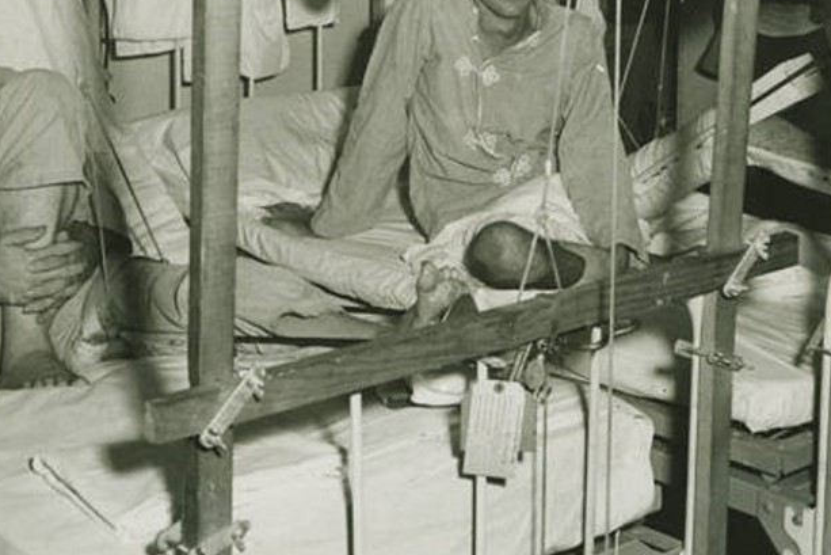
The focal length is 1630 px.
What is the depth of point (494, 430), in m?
2.344
